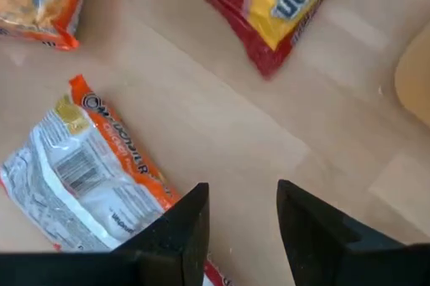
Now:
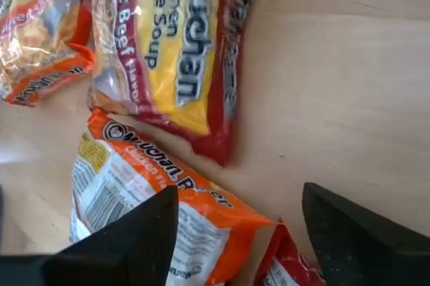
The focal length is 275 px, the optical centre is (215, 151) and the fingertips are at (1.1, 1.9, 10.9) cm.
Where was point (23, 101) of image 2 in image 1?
out of view
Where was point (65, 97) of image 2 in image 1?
[9, 46]
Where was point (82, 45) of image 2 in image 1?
[64, 30]
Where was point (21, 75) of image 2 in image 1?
out of view
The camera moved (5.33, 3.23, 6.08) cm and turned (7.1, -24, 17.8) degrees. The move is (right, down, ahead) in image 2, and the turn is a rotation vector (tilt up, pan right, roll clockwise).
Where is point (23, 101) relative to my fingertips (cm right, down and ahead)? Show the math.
Same point in image 1: out of view, so can't triangulate
Depth ~ 24.7 cm
Right of the camera ~ -17.5 cm
Down from the camera ~ -4.6 cm
From the fingertips = (right, down, depth) - fingertips = (-17.5, -4.6, 24.7) - (1.1, 1.9, 10.9) = (-18.6, -6.5, 13.8) cm
Is that point where the fingertips would close? no
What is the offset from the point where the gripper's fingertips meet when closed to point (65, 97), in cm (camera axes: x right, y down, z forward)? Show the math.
Same point in image 1: (9, 46)
Lens distortion: small
Corrected for the turn = (9, 46) rotated by (-7.1, 24, -17.8) degrees = (142, 137)
Shift in x = 142 - 65 = 77 px
Pixels from centre = 142 - 215 = -73 px
Depth = (focal length * move right - pixels from centre * move ahead) / shift = (275 * 5.33 - (-73) * 6.08) / 77 = (1465.75 - (-443.84)) / 77 = 1909.59 / 77 = 24.8 cm
Right of the camera = (x - centre x) * depth / focal length = (65 - 215) * 24.8 / 275 = -13.5 cm
Down from the camera = (y - centre y) * depth / focal length = (97 - 151) * 24.8 / 275 = -4.9 cm
From the fingertips = (right, down, depth) - fingertips = (-13.5, -4.9, 24.8) - (1.1, 1.9, 10.9) = (-14.6, -6.8, 13.9) cm
Is that point where the fingertips would close? no
